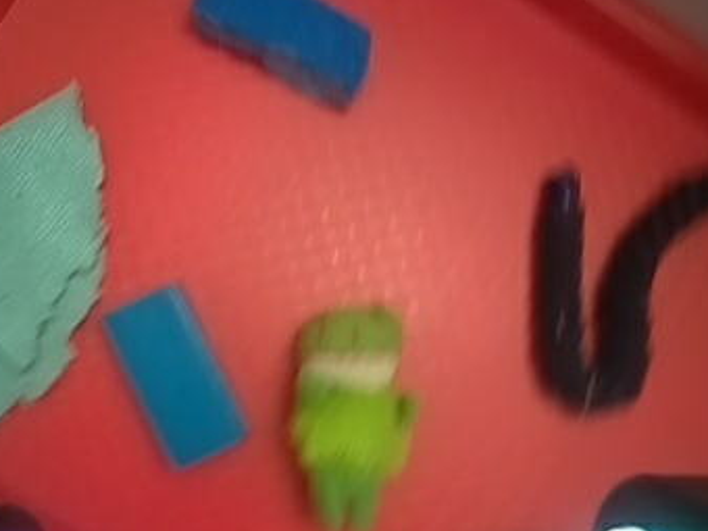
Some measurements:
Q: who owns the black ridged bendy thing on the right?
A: Can't tell who owns it from the photo.
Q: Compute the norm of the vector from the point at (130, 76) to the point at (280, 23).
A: 66 mm.
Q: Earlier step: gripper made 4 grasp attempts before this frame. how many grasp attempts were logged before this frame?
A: The gripper made 4 grasp attempts before this frame.
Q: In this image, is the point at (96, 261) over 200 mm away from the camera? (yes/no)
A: Yes.
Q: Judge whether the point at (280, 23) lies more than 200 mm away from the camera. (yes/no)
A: Yes.
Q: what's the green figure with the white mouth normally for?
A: playing with, as a toy
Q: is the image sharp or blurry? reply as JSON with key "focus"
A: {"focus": "blurry"}
